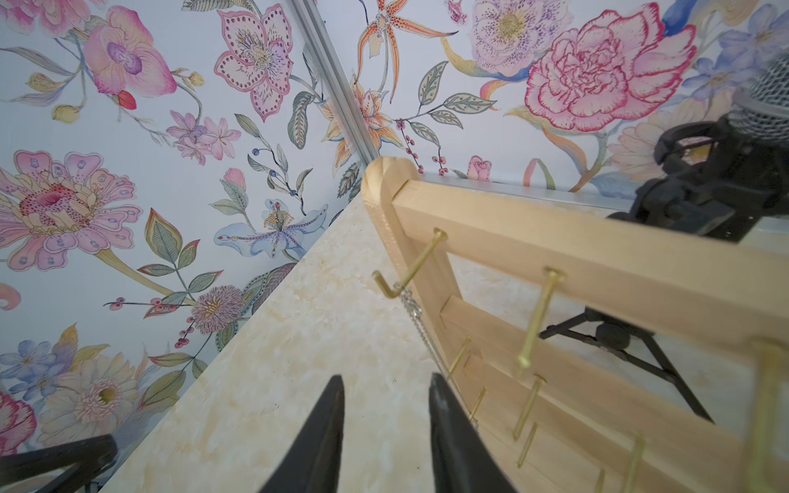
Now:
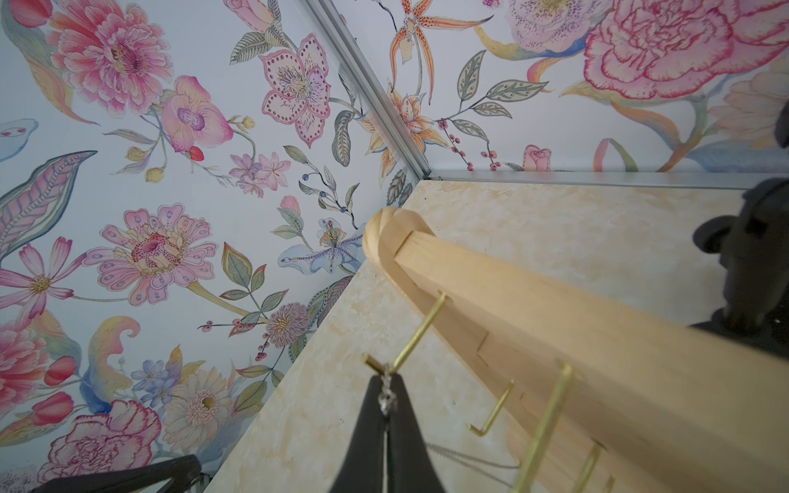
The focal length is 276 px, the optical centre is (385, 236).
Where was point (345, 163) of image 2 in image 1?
[300, 145]
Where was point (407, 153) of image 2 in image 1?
[362, 147]
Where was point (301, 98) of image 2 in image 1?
[260, 68]
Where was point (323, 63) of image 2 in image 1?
[288, 38]
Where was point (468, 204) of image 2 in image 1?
hidden
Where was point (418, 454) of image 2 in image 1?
on the gripper
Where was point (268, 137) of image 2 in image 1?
[217, 101]
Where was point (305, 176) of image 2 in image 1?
[255, 151]
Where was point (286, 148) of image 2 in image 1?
[237, 117]
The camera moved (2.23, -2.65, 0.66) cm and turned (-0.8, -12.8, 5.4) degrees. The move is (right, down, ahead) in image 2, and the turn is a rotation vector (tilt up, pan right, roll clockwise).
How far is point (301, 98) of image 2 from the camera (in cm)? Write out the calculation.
In image 1: (260, 68)
Lens distortion: small, but non-square pixels can throw off triangulation
Depth ≈ 51.1 cm
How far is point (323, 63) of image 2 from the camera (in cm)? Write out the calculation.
In image 1: (288, 38)
Lens distortion: small, but non-square pixels can throw off triangulation
Depth ≈ 52.4 cm
